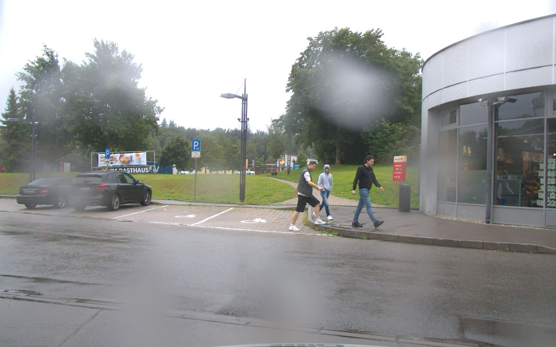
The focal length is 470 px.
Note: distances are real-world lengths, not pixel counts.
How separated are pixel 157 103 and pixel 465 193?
4598 centimetres

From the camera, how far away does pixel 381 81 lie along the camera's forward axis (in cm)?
4065

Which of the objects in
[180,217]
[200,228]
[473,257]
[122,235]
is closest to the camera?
[473,257]

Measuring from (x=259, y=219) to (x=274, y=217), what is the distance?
0.70m

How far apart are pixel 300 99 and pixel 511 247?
112 feet

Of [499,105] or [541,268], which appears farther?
[499,105]

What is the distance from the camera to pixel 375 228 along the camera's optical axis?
11981mm

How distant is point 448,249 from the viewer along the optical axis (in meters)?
9.69

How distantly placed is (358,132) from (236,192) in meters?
23.3

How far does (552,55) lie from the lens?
40.6 ft

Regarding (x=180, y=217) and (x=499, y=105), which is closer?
(x=499, y=105)

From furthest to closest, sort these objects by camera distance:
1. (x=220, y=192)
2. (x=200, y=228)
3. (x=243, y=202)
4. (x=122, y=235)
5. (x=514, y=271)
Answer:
(x=220, y=192)
(x=243, y=202)
(x=200, y=228)
(x=122, y=235)
(x=514, y=271)

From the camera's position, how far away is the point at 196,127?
996 inches

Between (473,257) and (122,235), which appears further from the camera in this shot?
(122,235)

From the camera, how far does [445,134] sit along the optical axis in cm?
1694

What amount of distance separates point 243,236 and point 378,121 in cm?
3403

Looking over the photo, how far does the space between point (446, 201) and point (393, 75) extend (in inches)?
1133

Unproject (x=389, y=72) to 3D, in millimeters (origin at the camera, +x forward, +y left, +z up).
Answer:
(42732, -9804, 8571)

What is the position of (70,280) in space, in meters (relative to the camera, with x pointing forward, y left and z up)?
(6.63, 3.01, -1.48)

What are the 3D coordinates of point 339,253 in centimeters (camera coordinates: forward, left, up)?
(913, -111, -154)

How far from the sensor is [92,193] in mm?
19410

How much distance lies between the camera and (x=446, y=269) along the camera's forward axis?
767cm

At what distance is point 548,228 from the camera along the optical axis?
12591mm
